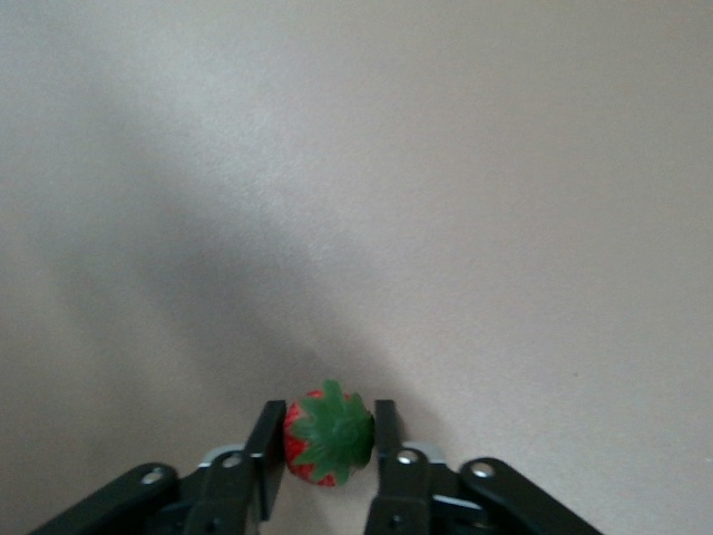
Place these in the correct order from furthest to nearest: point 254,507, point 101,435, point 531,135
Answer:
point 531,135 → point 101,435 → point 254,507

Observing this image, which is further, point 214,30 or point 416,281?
point 214,30

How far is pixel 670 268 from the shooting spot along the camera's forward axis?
0.582 feet

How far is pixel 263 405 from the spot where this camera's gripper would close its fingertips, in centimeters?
2.8

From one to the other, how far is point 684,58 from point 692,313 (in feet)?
0.397

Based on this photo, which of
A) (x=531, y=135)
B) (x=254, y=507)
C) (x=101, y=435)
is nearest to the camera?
(x=254, y=507)

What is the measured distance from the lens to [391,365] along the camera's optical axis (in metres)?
0.171

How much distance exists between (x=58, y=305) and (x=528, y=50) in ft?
0.790

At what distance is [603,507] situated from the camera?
0.157 m

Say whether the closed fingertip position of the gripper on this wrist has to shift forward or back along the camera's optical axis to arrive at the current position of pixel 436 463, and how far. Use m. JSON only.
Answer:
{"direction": "back", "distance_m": 0.038}

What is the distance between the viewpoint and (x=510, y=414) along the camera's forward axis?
0.542 feet

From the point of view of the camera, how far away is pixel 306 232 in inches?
7.29

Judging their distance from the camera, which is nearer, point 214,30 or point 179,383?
point 179,383

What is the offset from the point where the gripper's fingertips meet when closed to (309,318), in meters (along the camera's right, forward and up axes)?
(-0.010, 0.012, 0.040)

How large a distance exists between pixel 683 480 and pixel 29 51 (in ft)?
1.121

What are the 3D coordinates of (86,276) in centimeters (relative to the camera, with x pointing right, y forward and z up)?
(-11.7, 18.3, -0.3)

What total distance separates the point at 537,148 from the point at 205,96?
0.509ft

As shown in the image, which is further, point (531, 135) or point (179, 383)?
point (531, 135)

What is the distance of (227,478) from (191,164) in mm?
138

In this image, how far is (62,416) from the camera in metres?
0.169

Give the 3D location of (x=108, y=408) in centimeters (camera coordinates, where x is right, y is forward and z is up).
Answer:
(-9.9, 16.9, -5.5)

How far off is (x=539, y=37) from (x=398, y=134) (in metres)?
0.086

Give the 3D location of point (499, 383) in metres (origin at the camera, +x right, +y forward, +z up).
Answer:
(0.055, 0.168, -0.045)

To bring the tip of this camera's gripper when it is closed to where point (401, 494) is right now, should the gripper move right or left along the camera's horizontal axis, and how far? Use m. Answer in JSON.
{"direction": "right", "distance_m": 0.021}

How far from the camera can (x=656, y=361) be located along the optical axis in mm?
169

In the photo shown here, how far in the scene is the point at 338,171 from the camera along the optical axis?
0.191 meters

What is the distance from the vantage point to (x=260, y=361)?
17.2 centimetres
